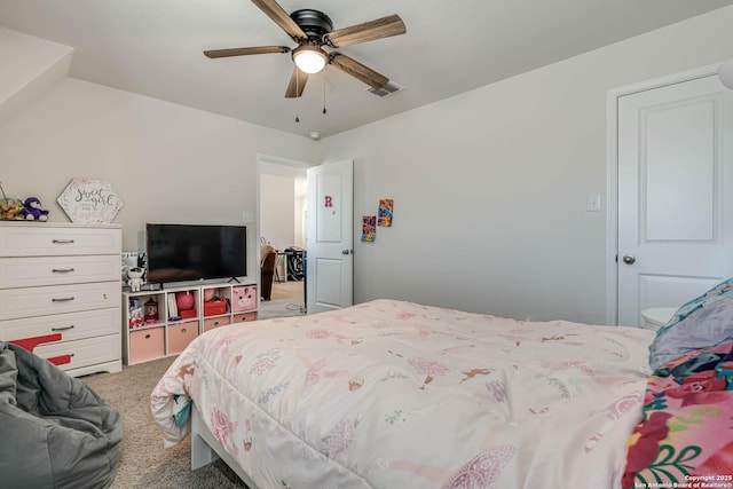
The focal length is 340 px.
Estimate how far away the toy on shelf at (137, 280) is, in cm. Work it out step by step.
Endpoints: (135, 267), (135, 291)
Real size ≈ 21.8 cm
Apparent size = 291 - 267 = 24 px
Distance = focal length * real size / apparent size = 340 * 21.8 / 24 = 308.8 cm
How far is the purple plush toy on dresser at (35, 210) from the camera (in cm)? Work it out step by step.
Endpoints: (22, 211), (49, 211)
Real size ≈ 20.4 cm
Apparent size = 49 - 22 = 27 px
Distance = focal length * real size / apparent size = 340 * 20.4 / 27 = 256.9 cm
